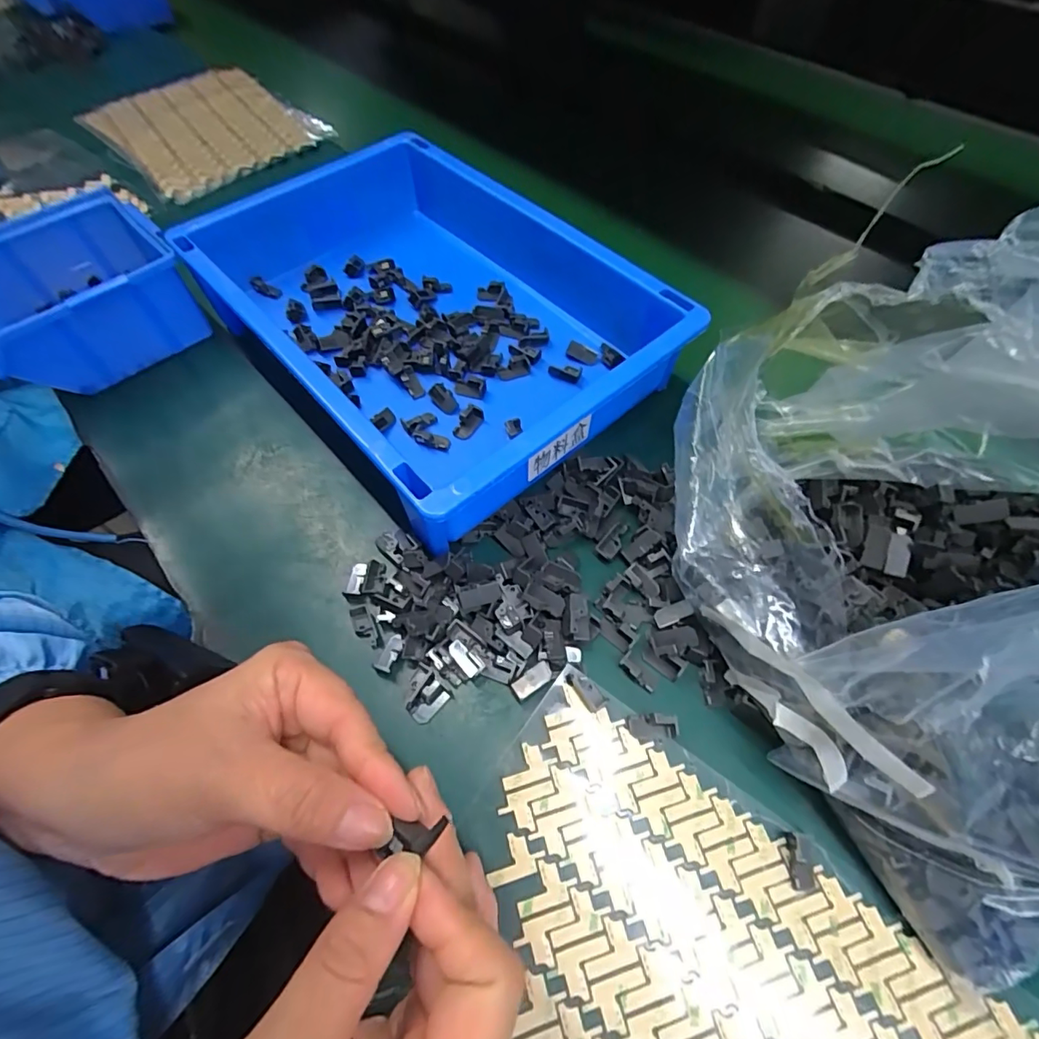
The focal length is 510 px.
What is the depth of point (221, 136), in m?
0.53
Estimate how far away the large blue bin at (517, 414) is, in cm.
34.6
